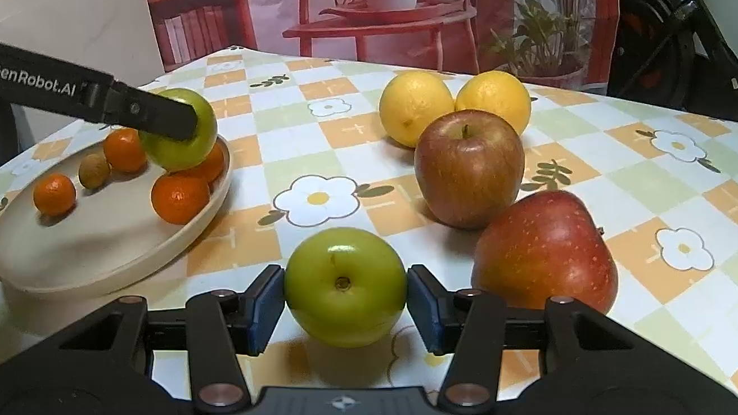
From the camera's spot, on which side of the red apple at pixel x=469, y=153 should I tell someone to look for the green apple at pixel x=344, y=278, right or left?
Left.
Which way could the green apple at pixel x=344, y=278 slide in the image and risk hitting the red apple at pixel x=469, y=153, right or left?
Right.
